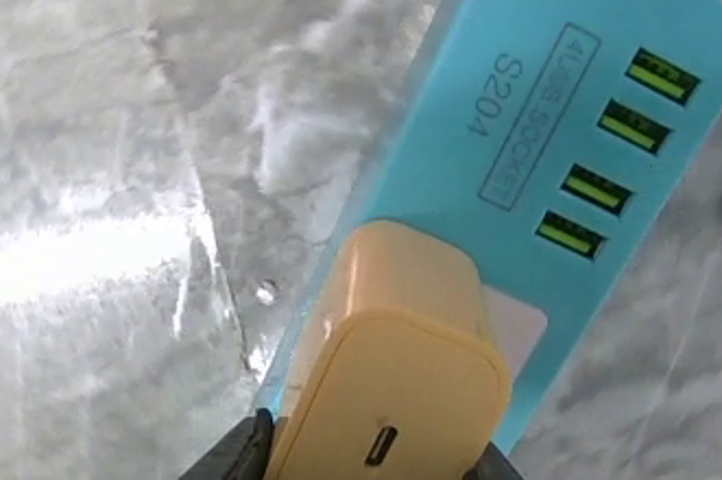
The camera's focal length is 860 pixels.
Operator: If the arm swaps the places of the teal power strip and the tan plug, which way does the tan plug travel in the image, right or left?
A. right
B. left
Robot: A
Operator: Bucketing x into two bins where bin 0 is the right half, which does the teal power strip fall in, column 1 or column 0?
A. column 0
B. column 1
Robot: A
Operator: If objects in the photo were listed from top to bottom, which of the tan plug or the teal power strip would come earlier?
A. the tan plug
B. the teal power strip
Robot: B
